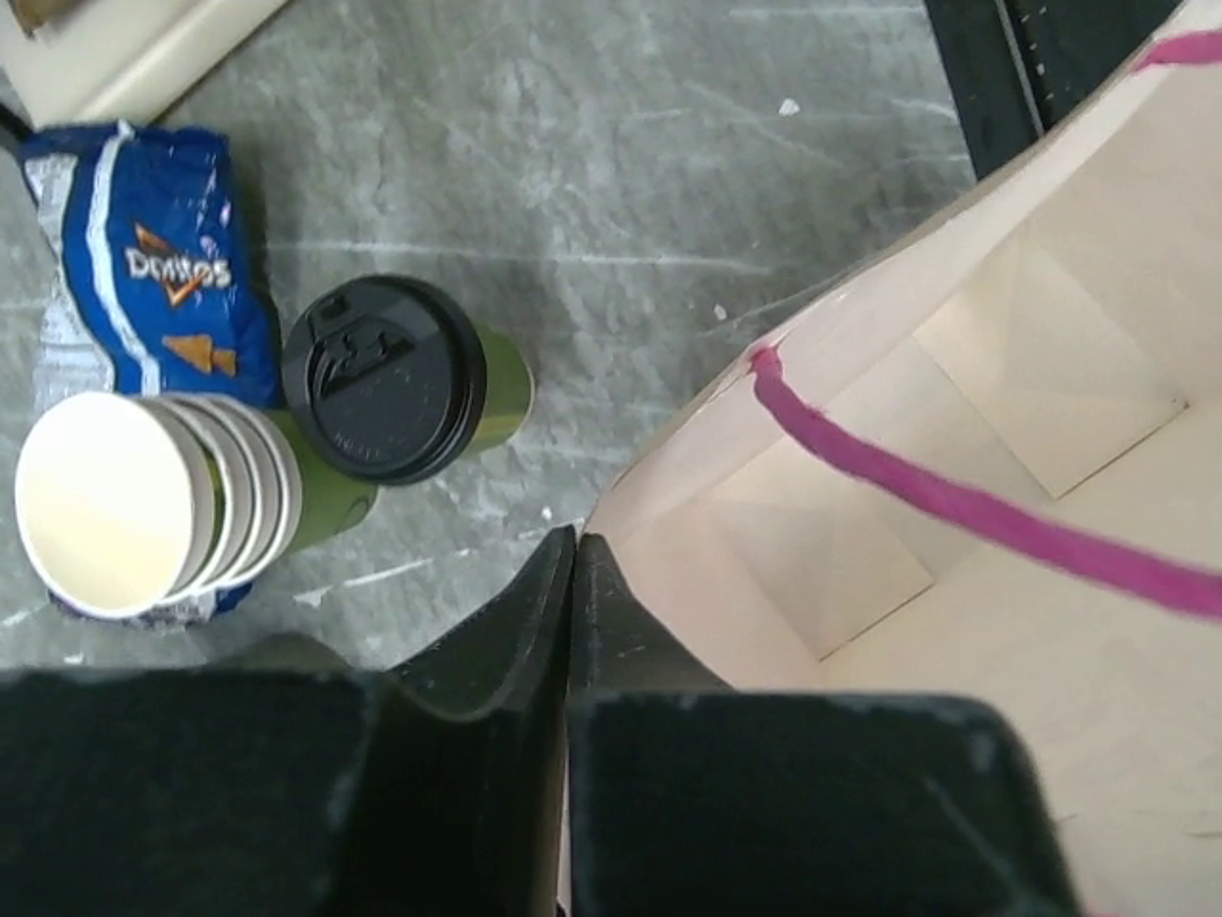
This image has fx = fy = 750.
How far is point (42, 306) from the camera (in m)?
0.49
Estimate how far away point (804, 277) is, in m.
0.38
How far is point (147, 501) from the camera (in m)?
0.29
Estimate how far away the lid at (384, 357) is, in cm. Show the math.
Actual size ~ 8.4 cm
Edges: (384, 276), (384, 482)
Size in pixels = 482 - 276 = 206 px
Depth = focal length * actual size / size in pixels = 750 * 8.4 / 206 = 30.6 cm
